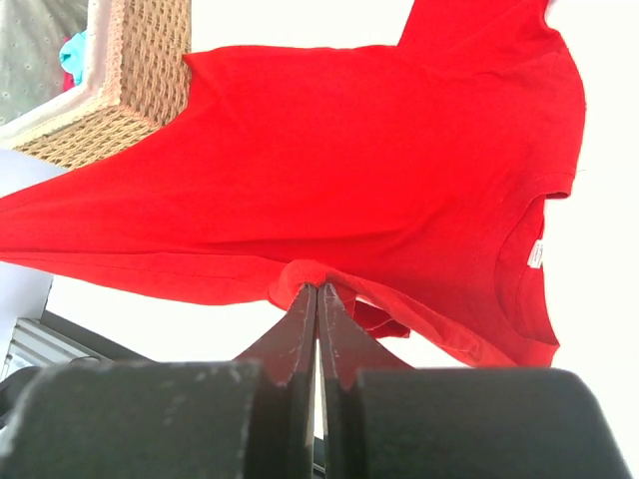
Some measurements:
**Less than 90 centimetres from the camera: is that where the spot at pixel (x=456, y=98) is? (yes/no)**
Yes.

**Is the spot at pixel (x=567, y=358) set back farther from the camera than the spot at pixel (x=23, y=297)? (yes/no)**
No.

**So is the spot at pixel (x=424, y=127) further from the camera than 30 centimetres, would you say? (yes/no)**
Yes.

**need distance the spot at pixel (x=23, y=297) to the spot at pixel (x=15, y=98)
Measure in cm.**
39

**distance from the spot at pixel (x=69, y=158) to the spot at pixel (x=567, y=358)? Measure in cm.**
77

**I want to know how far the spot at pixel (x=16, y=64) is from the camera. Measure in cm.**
64

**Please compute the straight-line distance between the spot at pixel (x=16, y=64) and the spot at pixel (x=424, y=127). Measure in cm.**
67

